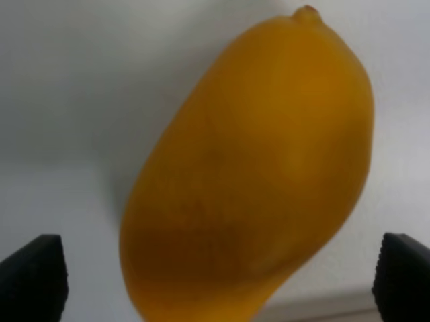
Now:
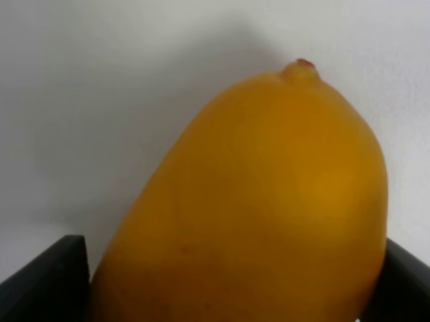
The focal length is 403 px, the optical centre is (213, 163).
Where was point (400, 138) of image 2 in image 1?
[382, 83]
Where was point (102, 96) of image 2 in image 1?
[127, 59]
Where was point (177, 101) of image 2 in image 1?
[190, 60]
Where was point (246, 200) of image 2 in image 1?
[247, 120]
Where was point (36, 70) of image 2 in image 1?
[71, 39]
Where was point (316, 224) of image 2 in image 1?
[302, 137]
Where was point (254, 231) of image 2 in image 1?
[254, 144]
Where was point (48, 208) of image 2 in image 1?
[85, 158]
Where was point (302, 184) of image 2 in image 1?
[290, 106]
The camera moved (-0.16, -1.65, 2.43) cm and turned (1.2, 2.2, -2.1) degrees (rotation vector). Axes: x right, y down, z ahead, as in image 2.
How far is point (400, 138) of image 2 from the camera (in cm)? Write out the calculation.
Same point in image 1: (382, 83)
Lens distortion: small
With the camera's turn undone = (382, 83) rotated by (-1.2, -2.2, 2.1) degrees = (366, 99)
Parallax in y = 99 - 138 = -39 px
Pixels from centre = 99 - 163 = -64 px
Depth = (focal length * move down - pixels from centre * move ahead) / parallax = (403 * (-1.65) - (-64) * 2.43) / (-39) = (-664.95 - (-155.52)) / (-39) = -509.43 / (-39) = 13.1 cm
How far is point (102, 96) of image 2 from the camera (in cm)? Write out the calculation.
Same point in image 1: (127, 59)
Lens distortion: small
With the camera's turn undone = (127, 59) rotated by (-1.2, -2.2, 2.1) degrees = (115, 64)
Parallax in y = 64 - 96 = -32 px
Pixels from centre = 64 - 163 = -99 px
Depth = (focal length * move down - pixels from centre * move ahead) / parallax = (403 * (-1.65) - (-99) * 2.43) / (-32) = (-664.95 - (-240.57)) / (-32) = -424.38 / (-32) = 13.3 cm
